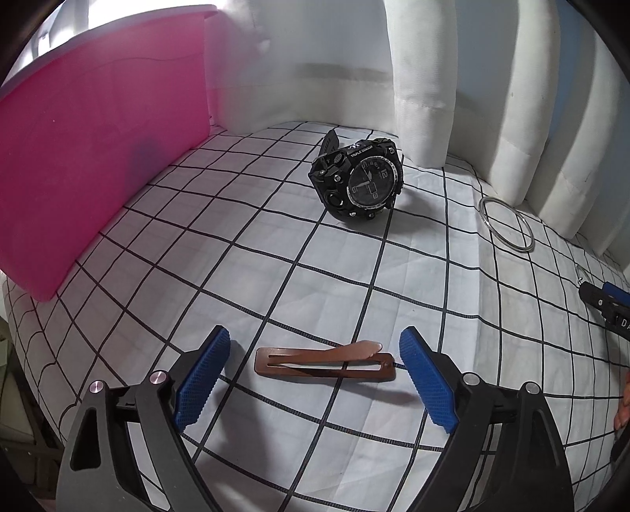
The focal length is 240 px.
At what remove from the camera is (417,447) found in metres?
0.082

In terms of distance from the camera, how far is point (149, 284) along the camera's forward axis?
0.137m

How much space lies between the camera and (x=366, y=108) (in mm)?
264

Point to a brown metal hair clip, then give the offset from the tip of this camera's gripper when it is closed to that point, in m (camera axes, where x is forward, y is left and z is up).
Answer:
(325, 363), offset (-0.020, -0.005, -0.014)

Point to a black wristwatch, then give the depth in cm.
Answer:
[357,182], 14.8 cm

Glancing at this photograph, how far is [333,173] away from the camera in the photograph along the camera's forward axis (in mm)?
142

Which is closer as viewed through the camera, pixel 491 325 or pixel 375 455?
pixel 375 455

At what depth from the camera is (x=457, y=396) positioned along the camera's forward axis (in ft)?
0.198

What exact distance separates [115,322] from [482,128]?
0.390m

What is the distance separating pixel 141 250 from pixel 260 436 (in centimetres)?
15.9

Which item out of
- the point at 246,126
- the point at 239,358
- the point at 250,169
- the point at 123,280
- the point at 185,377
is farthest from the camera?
the point at 246,126

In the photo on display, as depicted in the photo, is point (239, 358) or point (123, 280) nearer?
point (239, 358)

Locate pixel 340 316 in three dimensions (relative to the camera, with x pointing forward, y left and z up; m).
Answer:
(0.127, -0.013, -0.028)

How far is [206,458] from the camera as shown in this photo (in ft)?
0.257

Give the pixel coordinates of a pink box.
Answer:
[91,138]

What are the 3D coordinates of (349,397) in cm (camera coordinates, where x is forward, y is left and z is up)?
(10.1, -1.6, -6.3)

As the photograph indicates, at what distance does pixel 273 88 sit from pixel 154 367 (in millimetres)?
311

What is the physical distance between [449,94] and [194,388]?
276 millimetres

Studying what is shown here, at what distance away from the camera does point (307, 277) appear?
0.142 m

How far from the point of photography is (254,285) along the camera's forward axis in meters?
0.138
